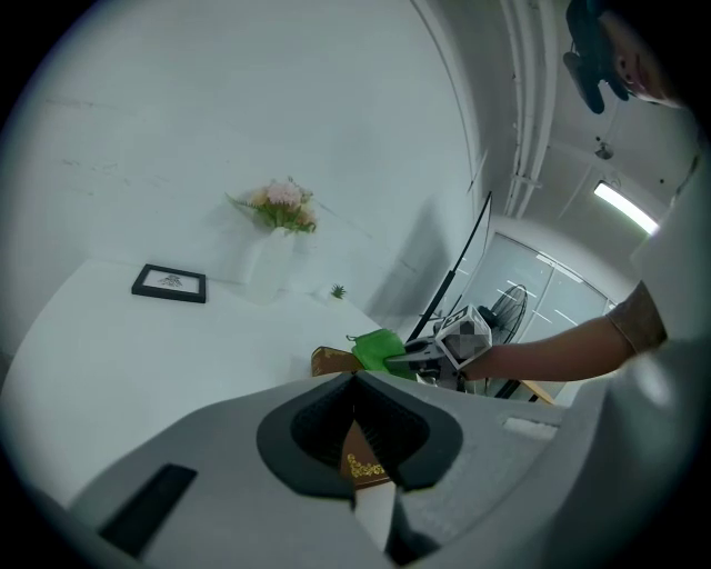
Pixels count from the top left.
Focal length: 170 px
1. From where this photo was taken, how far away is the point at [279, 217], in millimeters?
342 mm
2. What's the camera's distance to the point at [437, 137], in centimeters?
68.7 cm
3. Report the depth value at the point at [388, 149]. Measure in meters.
0.545 m
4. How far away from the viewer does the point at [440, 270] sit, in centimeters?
181.6 cm
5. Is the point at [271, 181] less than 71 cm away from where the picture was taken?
Yes
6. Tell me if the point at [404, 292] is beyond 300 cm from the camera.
No
